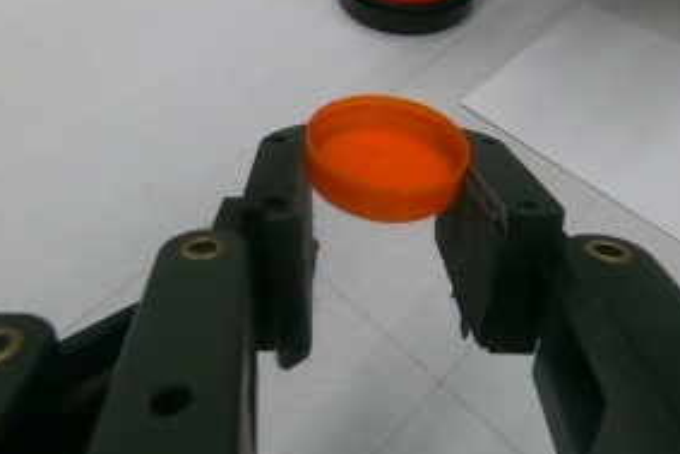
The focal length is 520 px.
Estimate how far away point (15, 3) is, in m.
0.252
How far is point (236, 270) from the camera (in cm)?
7.4
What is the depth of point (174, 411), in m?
0.056
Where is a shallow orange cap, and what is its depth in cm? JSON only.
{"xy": [385, 147], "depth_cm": 10.8}
